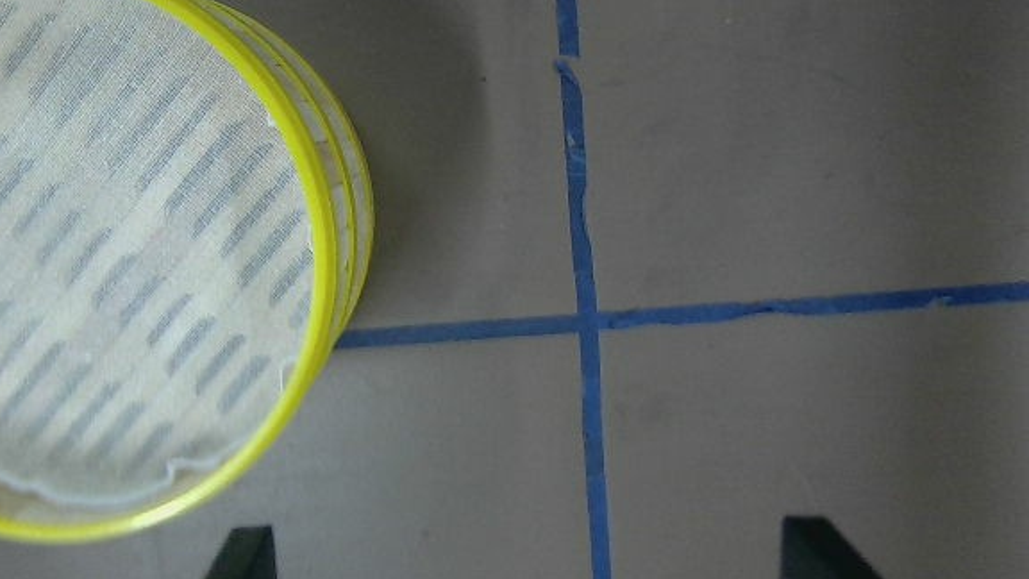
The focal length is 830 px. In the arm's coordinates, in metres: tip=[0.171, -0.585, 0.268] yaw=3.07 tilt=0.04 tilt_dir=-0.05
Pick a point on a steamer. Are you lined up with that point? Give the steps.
Steamer: at (320, 199)
Spot straight below the gripper: (506, 305)
Error right in the picture ~ -0.067 m
Error up in the picture ~ 0.062 m
Picture right, in the arm's axes = (cos(yaw), sin(yaw)) = (cos(3.07), sin(3.07)) = (-0.997, 0.072)
Picture up, in the arm's axes = (-sin(yaw), cos(yaw)) = (-0.072, -0.997)
Move = error right * picture right + error up * picture up = -0.067 * (-0.997, 0.072) + 0.062 * (-0.072, -0.997) = (0.062, -0.067) m
Goal = tip + move = (0.171, -0.585) + (0.062, -0.067) = (0.233, -0.652) m
Distance to move = sqrt(0.062**2 + (-0.067)**2) = 0.091 m
Lined up (within 0.02 m)? 0.091 >= 0.02, so no
